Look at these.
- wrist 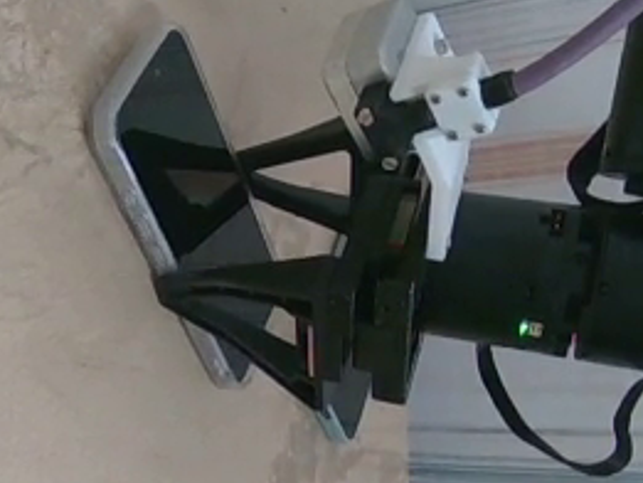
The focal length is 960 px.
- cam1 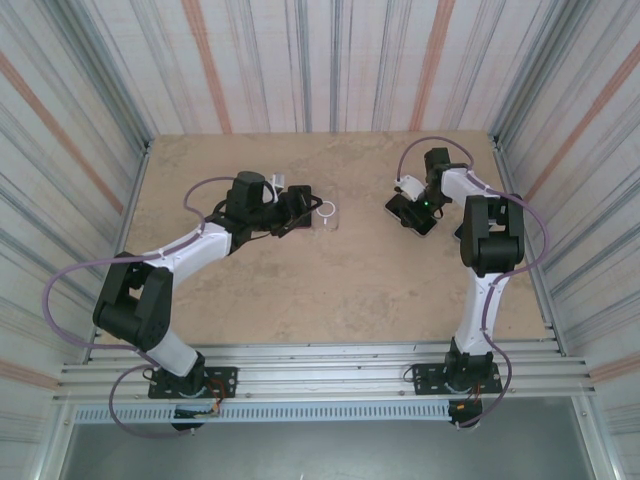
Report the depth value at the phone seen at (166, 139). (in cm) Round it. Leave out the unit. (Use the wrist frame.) 38
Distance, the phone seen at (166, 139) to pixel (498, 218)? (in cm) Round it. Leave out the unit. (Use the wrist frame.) 13
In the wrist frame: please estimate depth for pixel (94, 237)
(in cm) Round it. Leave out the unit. 35
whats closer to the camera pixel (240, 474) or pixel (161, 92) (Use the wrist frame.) pixel (161, 92)
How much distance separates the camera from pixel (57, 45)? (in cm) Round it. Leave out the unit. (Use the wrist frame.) 34
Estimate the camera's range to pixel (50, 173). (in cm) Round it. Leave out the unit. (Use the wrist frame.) 33
